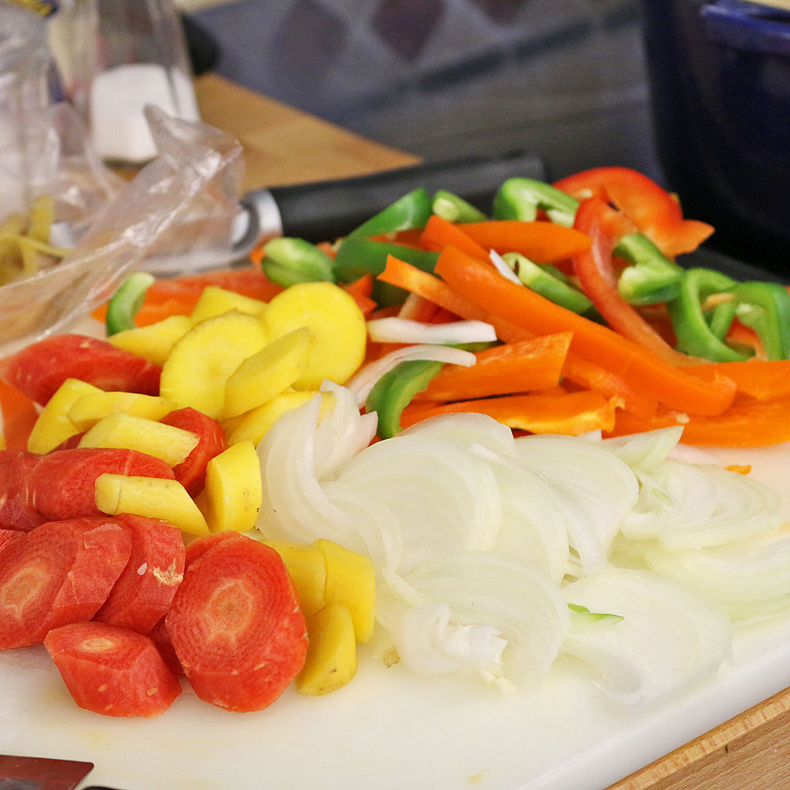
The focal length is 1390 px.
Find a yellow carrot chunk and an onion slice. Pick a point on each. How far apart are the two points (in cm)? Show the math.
Yellow carrot chunk: pixel (149, 501), depth ≈ 47.9 cm
Onion slice: pixel (647, 634), depth ≈ 46.4 cm
Difference across the image ≈ 17.4 cm
Depth difference = 47.9 - 46.4 = 1.5 cm
Distance = √(difference across the image² + depth difference²) = √(17.4² + 1.5²) = 17.5 cm
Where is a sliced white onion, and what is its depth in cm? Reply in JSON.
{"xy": [482, 617], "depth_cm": 46.5}
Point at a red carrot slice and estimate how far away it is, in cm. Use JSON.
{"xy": [237, 625], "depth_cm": 45.0}
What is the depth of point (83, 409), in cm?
54.1
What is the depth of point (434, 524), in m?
0.497
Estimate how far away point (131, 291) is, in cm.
65.4
